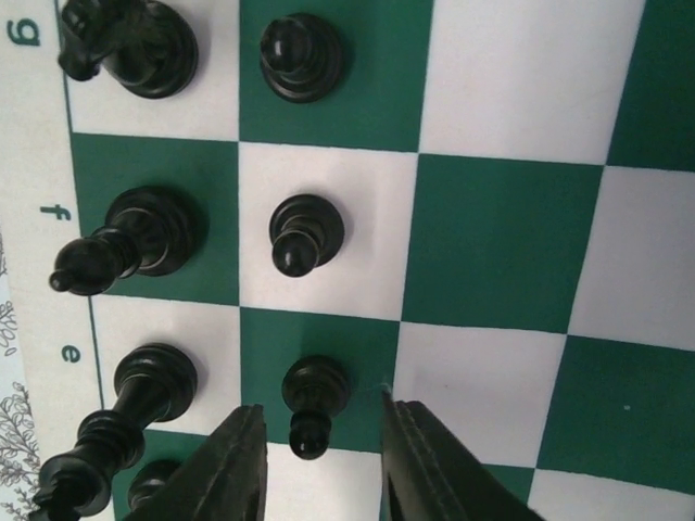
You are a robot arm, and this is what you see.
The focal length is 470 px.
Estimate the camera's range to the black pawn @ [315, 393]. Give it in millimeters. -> The depth is 103 millimeters.
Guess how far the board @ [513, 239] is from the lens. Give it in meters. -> Estimated at 0.10 meters.
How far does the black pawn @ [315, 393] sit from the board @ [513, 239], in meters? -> The distance is about 0.05 meters.
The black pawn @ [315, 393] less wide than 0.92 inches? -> yep
